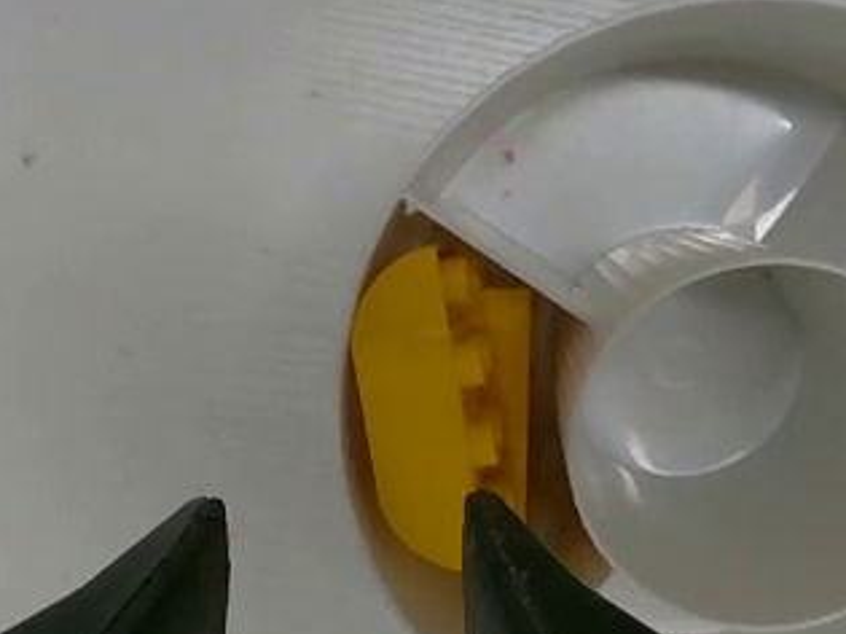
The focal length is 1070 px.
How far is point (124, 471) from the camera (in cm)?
30.8
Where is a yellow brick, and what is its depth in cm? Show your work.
Location: (431, 415)
Edge pixels: (434, 565), (447, 248)
Size in pixels = sqrt((447 - 434)**2 + (565 - 248)**2) = 317 px
Real size ~ 6.1 cm
Depth = focal length * real size / size in pixels = 1070 * 6.1 / 317 = 20.6 cm
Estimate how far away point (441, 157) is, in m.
0.198
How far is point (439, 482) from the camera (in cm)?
20.4
